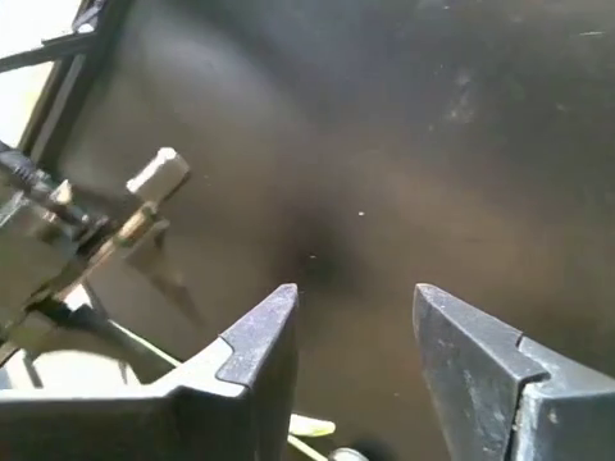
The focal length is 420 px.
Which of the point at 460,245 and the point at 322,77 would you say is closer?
the point at 460,245

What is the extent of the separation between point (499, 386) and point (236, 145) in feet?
1.157

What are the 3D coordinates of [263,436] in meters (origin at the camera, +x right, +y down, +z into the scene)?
(-0.007, 0.032, 0.065)

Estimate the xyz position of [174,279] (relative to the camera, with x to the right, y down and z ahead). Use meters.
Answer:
(-0.086, 0.032, 0.277)

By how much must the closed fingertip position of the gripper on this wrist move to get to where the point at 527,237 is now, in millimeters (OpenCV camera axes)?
(116, -14, 134)

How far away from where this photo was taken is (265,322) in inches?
3.16

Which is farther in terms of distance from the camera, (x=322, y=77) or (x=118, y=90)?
(x=118, y=90)

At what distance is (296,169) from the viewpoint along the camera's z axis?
34.5 cm

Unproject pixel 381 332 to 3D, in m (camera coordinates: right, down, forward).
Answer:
(0.051, 0.070, 0.287)

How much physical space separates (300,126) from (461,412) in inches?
11.80

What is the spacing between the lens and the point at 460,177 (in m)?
0.269

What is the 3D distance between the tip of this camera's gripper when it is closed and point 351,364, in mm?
204

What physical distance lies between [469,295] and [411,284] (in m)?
0.038

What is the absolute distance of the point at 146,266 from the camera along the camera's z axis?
0.873 feet

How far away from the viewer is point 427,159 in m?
0.283

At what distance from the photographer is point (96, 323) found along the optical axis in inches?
10.84

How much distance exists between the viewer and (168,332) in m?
0.407

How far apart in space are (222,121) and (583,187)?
12.06 inches

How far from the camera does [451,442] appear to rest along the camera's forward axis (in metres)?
0.081

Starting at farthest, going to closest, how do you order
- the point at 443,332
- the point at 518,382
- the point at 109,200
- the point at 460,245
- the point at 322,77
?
the point at 109,200
the point at 322,77
the point at 460,245
the point at 443,332
the point at 518,382

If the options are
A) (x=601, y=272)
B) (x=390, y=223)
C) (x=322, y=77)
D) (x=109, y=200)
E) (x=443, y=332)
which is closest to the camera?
(x=443, y=332)

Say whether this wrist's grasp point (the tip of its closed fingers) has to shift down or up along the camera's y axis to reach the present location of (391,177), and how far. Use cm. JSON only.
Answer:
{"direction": "up", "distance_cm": 5.7}

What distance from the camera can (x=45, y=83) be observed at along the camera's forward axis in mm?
569

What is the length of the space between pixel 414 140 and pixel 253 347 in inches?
9.85

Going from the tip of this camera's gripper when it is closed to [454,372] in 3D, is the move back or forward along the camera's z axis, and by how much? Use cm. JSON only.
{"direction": "back", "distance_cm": 2.8}

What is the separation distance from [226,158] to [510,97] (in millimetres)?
246
